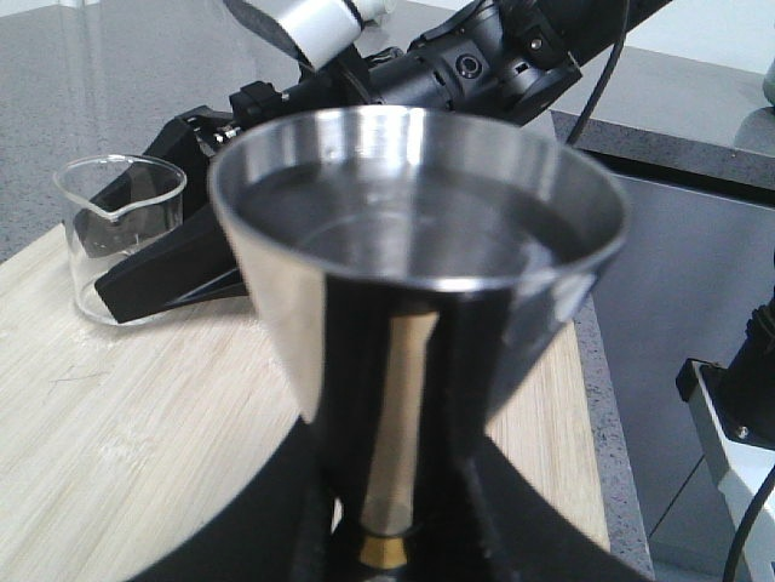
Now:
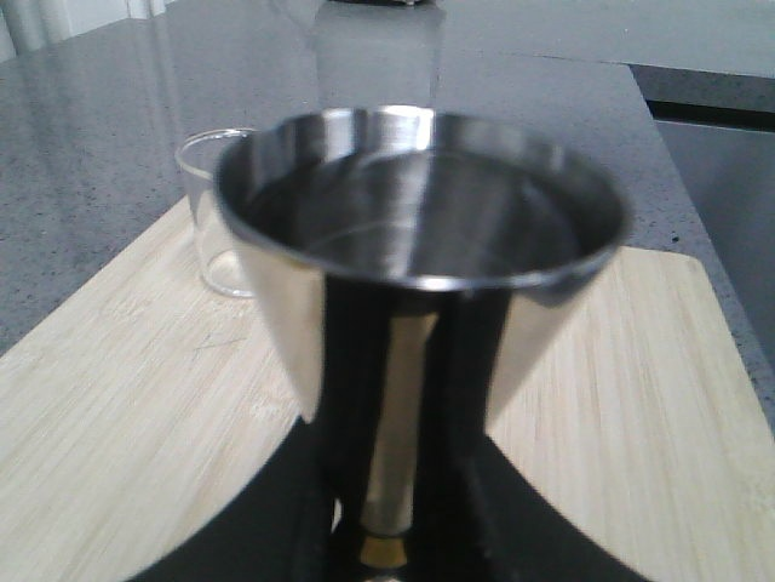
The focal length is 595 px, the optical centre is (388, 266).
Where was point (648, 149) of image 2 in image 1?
hidden
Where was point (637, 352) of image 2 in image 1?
hidden
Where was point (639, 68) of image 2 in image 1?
[560, 115]
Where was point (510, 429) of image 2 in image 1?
hidden
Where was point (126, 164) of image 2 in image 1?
[25, 167]
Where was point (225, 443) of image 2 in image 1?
[66, 484]
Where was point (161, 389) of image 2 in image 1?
[9, 423]
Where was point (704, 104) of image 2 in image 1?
[617, 155]
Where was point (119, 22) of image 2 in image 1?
[47, 8]
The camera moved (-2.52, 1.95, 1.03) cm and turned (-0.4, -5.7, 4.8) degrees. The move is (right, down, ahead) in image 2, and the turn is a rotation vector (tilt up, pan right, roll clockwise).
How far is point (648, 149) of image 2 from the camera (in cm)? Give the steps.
In image 1: hidden, so can't triangulate
Depth by eye ~ 49.4 cm
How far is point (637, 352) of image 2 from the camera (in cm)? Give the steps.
In image 1: hidden, so can't triangulate
Depth by eye ~ 26.1 cm
